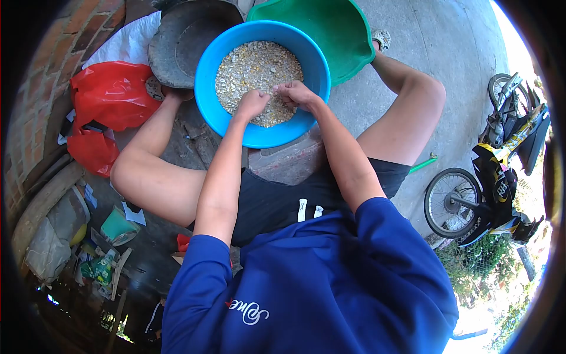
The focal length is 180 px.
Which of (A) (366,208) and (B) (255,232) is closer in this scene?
(A) (366,208)

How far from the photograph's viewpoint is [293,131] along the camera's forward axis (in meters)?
0.546

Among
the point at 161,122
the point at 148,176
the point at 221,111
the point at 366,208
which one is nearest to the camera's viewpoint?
the point at 366,208

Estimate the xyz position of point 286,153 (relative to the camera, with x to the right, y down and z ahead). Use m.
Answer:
(0.015, -0.076, 0.489)

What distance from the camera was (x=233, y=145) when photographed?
15.28 inches

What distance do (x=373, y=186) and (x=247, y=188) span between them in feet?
0.894

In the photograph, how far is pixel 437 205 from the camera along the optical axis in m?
1.029

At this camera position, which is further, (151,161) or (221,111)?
(221,111)

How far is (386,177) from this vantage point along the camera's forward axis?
356 mm

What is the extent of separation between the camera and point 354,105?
81.2cm

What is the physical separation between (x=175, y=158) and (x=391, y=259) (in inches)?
41.22

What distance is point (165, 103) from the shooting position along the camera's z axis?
498mm

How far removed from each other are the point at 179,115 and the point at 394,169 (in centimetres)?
89.0

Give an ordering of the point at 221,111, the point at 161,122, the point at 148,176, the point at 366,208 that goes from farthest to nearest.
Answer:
the point at 221,111
the point at 161,122
the point at 148,176
the point at 366,208

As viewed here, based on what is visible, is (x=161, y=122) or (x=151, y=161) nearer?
(x=151, y=161)

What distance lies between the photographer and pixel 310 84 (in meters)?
0.525

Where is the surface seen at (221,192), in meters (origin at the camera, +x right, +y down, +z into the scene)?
(-0.110, 0.022, 0.322)

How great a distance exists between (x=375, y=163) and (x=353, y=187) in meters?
0.104

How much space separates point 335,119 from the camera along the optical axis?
0.398 metres

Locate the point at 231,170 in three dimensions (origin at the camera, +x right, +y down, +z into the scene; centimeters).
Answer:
(-10.1, -2.1, 35.9)

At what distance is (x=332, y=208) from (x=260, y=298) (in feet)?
0.781

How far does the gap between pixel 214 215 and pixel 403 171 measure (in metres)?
0.407

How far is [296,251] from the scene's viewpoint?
10.70 inches
